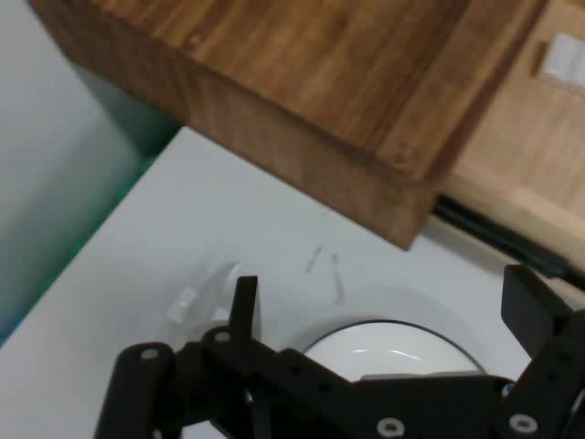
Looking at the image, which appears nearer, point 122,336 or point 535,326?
point 535,326

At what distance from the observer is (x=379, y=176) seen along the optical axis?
40.5cm

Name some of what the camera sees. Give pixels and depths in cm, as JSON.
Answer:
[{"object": "small white block", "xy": [567, 60], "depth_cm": 50.6}, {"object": "dark wooden cabinet", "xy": [302, 65], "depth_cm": 39.6}]

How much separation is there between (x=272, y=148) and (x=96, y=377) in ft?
0.800

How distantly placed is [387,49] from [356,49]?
22 millimetres

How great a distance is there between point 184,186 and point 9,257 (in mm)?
249

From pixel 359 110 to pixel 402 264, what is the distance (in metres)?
0.172

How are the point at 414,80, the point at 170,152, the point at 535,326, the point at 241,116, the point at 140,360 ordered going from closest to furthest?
the point at 140,360 → the point at 535,326 → the point at 414,80 → the point at 241,116 → the point at 170,152

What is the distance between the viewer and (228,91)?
42.7 centimetres

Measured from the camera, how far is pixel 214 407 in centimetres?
13.2

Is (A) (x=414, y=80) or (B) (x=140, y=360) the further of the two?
(A) (x=414, y=80)

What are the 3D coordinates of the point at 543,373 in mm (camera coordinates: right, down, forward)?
(48, 29, 106)

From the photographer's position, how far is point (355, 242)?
505 mm

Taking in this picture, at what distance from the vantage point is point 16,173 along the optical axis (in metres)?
0.573

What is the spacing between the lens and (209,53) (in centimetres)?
40.4

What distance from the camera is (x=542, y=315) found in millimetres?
149

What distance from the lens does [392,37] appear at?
0.402m

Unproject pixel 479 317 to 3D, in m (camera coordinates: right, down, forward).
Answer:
(0.161, 0.086, 0.481)
